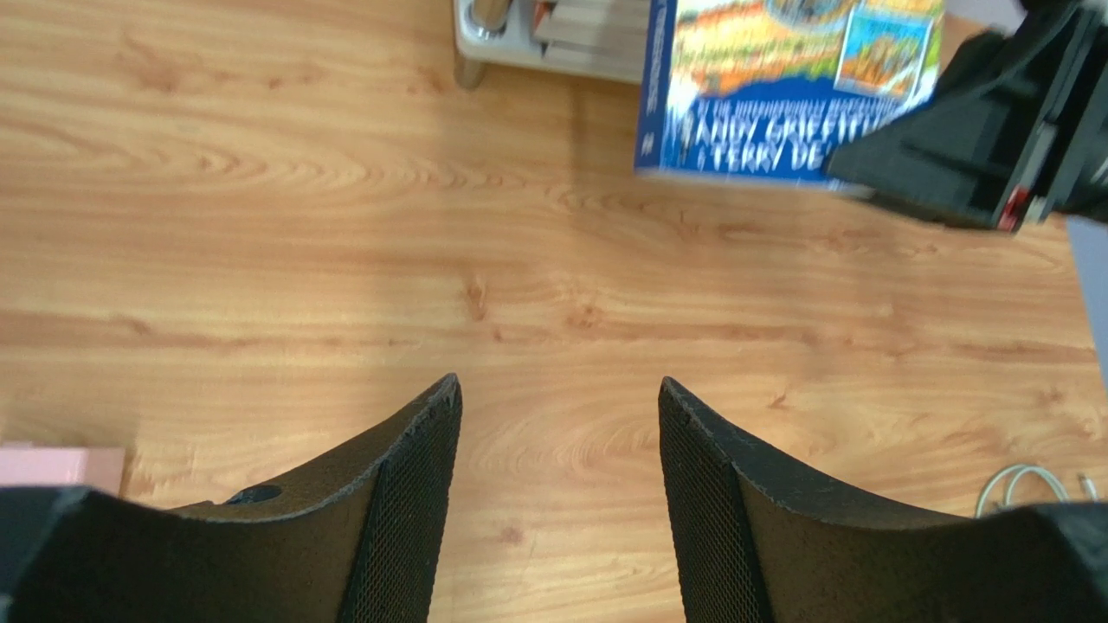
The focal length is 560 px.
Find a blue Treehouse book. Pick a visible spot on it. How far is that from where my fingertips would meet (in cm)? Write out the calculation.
Where the fingertips would meet: pixel (559, 388), depth ≈ 14.9 cm
Blue Treehouse book: pixel (779, 76), depth ≈ 27.0 cm
Forward = object depth − fingertip depth = 27.0 − 14.9 = 12.1 cm
Right of the fingertips ≈ 10.6 cm
Down from the fingertips ≈ -13.5 cm
Total distance = √(forward² + right² + down²) = √(12.1² + 10.6² + (-13.5)²) = 21.0 cm
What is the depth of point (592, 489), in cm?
42.1
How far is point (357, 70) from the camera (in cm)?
42.3
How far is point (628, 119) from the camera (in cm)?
50.5
